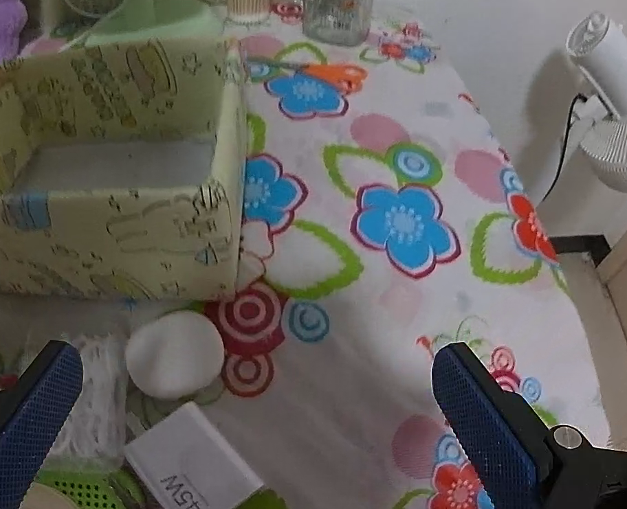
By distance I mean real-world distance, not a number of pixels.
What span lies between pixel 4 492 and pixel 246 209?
0.845ft

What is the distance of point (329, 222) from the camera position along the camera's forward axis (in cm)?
30.1

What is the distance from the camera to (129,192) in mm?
171

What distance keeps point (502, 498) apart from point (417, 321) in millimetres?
191

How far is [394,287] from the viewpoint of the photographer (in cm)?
27.5

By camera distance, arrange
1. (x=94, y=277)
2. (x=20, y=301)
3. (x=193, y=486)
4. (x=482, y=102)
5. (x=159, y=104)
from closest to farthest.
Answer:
(x=193, y=486)
(x=94, y=277)
(x=20, y=301)
(x=159, y=104)
(x=482, y=102)

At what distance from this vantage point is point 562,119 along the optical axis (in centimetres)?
76.2

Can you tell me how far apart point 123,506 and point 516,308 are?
0.272 m

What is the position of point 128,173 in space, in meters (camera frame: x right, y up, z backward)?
(-0.143, 0.062, -0.301)

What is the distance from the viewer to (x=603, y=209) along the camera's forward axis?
1081 millimetres

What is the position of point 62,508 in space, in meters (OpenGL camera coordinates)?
(-0.121, -0.134, -0.159)

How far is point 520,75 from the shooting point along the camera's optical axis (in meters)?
0.671

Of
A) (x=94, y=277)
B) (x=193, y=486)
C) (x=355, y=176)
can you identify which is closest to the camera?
(x=193, y=486)

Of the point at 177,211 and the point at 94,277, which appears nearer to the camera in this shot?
the point at 177,211

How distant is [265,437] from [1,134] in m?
0.288

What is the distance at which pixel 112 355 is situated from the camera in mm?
212

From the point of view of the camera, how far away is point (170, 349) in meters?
0.221

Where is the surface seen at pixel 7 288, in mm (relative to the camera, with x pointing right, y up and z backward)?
(-203, -27, -230)

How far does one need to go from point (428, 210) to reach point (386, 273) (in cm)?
7.0

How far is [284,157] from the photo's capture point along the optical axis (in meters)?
0.335

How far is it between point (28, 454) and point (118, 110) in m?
0.286

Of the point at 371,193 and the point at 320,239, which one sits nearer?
the point at 320,239

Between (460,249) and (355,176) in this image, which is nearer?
(460,249)
